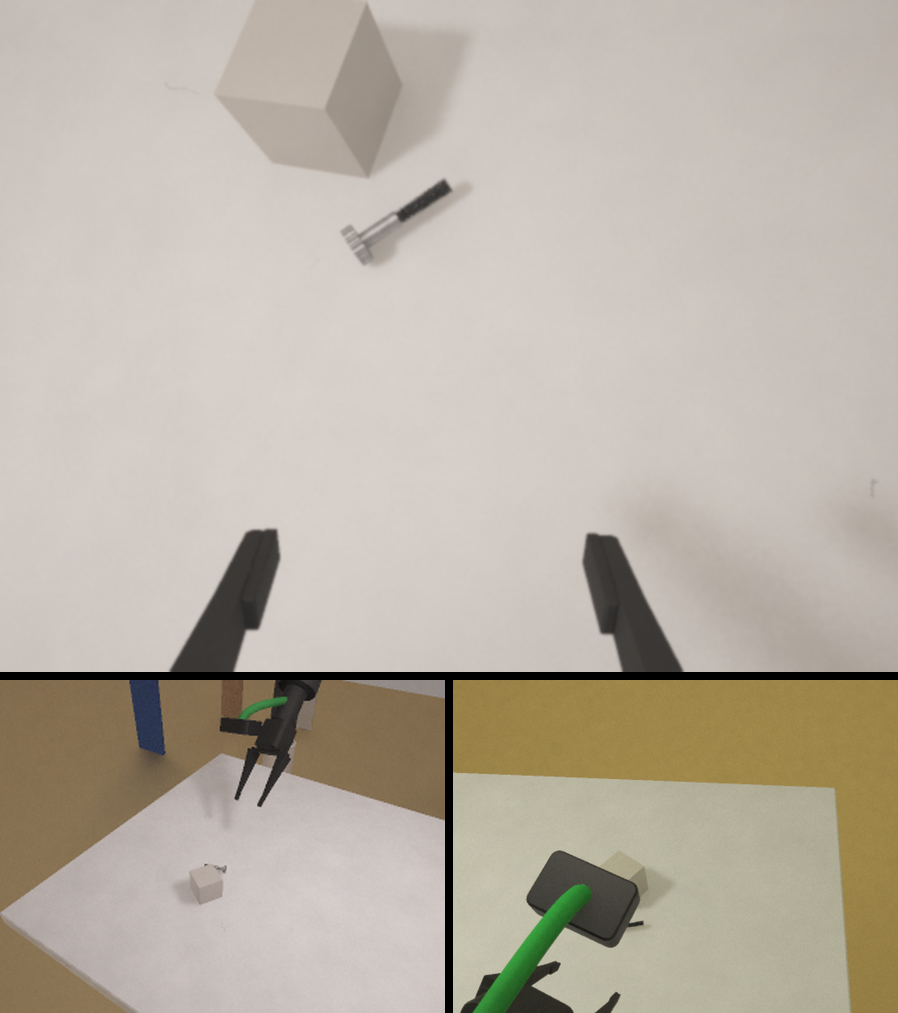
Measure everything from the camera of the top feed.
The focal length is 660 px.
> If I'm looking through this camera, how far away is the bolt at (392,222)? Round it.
I'd say 22 centimetres.
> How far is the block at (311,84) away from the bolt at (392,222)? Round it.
That's roughly 5 centimetres.
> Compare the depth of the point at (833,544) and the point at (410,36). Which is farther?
The point at (410,36) lies farther out.
